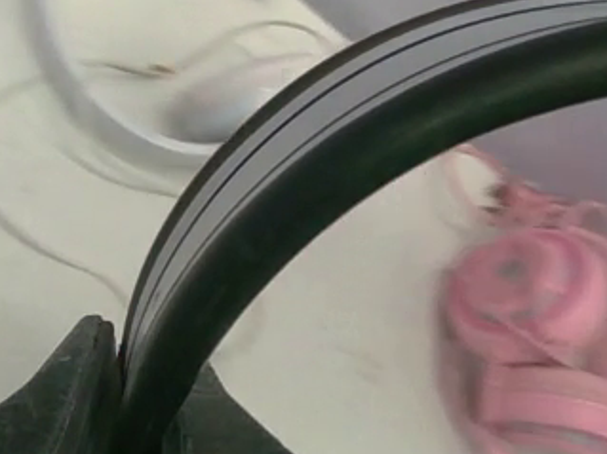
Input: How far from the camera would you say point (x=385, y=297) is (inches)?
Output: 22.9 in
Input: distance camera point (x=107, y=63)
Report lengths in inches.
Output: 18.7 in
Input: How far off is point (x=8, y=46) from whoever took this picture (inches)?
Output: 17.2 in
